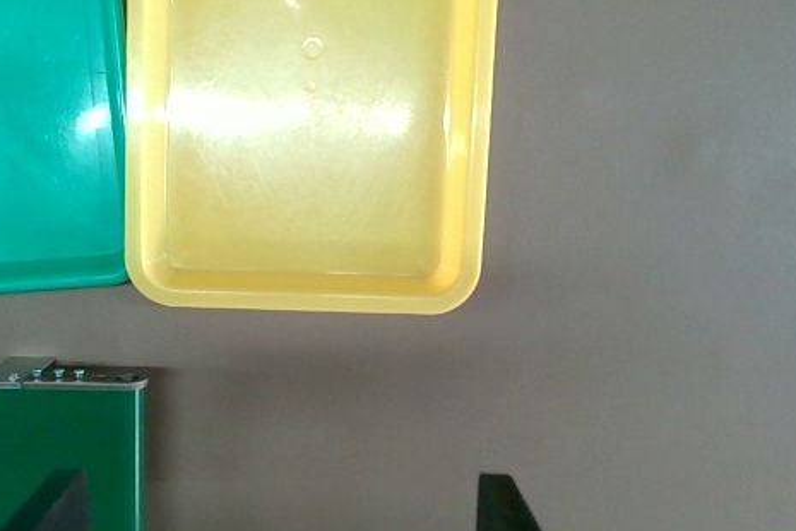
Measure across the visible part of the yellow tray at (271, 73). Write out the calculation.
True span ~ 26.3 cm
Edge pixels: (129, 67), (490, 83)
Span in pixels = sqrt((490 - 129)**2 + (83 - 67)**2) = 361 px
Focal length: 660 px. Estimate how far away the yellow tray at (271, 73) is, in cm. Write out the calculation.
Distance = focal length * true span / span in pixels = 660 * 26.3 / 361 = 48.1 cm
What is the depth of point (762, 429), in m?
0.557
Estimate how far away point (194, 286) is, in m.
0.498
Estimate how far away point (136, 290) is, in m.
0.518
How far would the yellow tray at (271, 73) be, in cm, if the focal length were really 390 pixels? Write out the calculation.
Distance = focal length * true span / span in pixels = 390 * 26.3 / 361 = 28.4 cm
